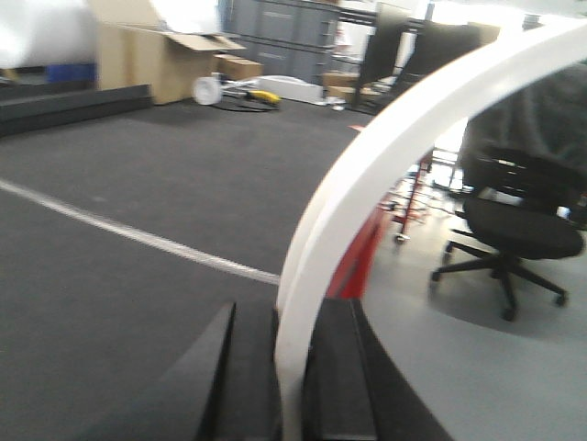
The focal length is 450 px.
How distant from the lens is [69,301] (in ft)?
2.059

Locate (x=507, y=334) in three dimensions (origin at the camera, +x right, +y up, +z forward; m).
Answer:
(0.952, -0.574, 2.008)

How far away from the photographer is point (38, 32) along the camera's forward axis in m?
1.557

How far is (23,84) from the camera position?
1.606 m

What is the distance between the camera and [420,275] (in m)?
2.359

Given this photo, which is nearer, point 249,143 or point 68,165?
point 68,165

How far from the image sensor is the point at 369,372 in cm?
8.8

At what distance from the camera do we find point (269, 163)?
1222 mm

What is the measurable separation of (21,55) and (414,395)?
1.836 meters

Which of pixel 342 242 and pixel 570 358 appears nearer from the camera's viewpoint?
pixel 342 242

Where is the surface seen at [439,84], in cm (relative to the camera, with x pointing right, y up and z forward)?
(3.3, 2.4, 9.9)

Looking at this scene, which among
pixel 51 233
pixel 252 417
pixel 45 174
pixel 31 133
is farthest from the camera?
pixel 31 133

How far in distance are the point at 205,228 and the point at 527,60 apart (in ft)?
2.647

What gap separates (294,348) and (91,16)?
6.113ft

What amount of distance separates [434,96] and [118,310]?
613 millimetres

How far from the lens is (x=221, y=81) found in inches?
86.52

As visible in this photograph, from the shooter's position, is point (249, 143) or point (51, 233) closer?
point (51, 233)

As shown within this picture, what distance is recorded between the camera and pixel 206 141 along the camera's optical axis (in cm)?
132.8

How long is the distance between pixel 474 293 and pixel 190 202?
1.782 metres

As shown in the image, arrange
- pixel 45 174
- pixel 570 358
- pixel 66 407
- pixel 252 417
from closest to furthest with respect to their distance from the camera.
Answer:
pixel 252 417 < pixel 66 407 < pixel 45 174 < pixel 570 358

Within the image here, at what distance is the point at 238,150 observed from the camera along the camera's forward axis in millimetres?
1289

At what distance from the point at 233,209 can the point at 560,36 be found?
0.885m

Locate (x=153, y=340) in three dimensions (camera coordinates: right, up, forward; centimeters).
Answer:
(-16.4, -17.5, 58.4)
